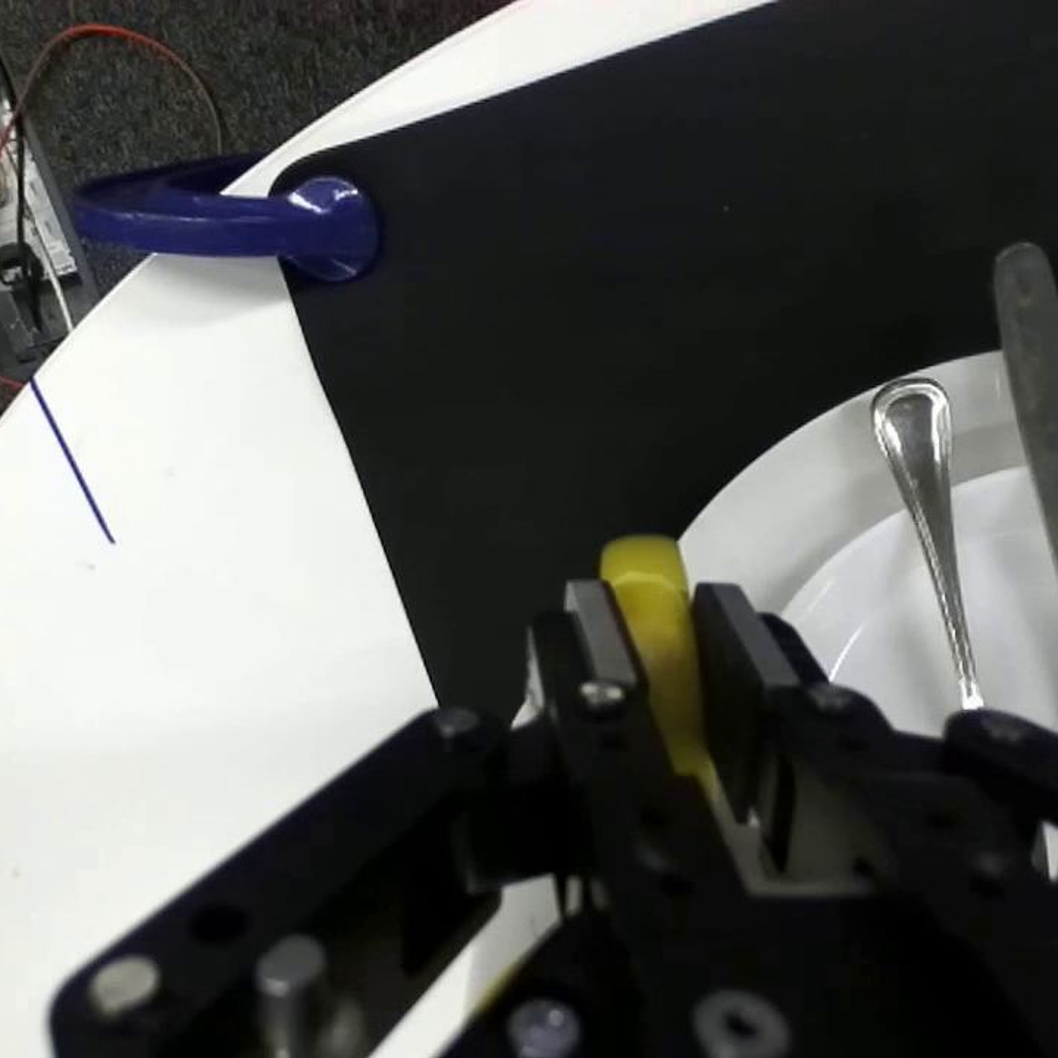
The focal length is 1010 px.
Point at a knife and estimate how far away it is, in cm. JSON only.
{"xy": [1039, 357], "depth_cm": 24.9}
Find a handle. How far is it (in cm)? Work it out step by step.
Location: (157, 210)
Endpoints: (84, 184), (377, 231)
Apparent size = √((377 - 84)² + (231 - 184)²) = 297 px
True size ≈ 9.1 cm
Depth = focal length · true size / apparent size = 1010 · 9.1 / 297 = 30.9 cm
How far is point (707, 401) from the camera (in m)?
0.305
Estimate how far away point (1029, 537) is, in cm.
28.0
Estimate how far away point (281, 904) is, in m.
0.092
